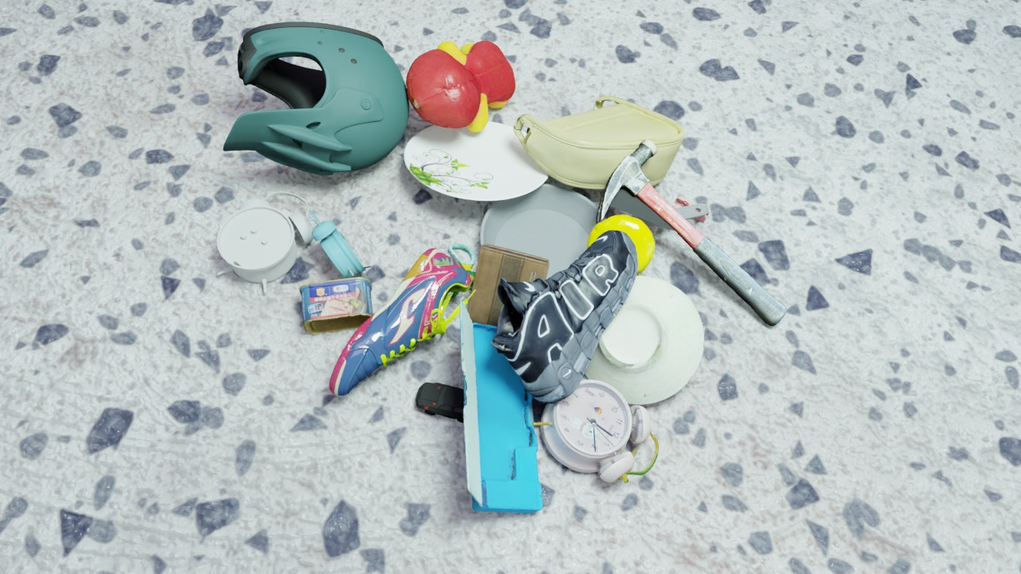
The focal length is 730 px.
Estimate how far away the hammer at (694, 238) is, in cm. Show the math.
Opposite edges: (636, 148), (776, 324)
Real size across the view ~ 32.8 cm
Size in the image = sqrt((776 - 636)**2 + (324 - 148)**2) = 225 px
Depth = focal length * real size / size in the image = 730 * 32.8 / 225 = 106.4 cm
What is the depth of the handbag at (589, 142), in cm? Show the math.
Opposite edges: (523, 147), (685, 132)
Real size across the view ~ 25.5 cm
Size in the image = sqrt((685 - 523)**2 + (147 - 132)**2) = 163 px
Depth = focal length * real size / size in the image = 730 * 25.5 / 163 = 114.2 cm
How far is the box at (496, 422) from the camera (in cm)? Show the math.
Opposite edges: (465, 306), (485, 512)
Real size across the view ~ 26.2 cm
Size in the image = sqrt((485 - 465)**2 + (512 - 306)**2) = 207 px
Depth = focal length * real size / size in the image = 730 * 26.2 / 207 = 92.4 cm
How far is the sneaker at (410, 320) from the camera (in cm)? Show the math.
Opposite edges: (468, 247), (338, 396)
Real size across the view ~ 26.3 cm
Size in the image = sqrt((468 - 338)**2 + (396 - 247)**2) = 198 px
Depth = focal length * real size / size in the image = 730 * 26.3 / 198 = 97.0 cm
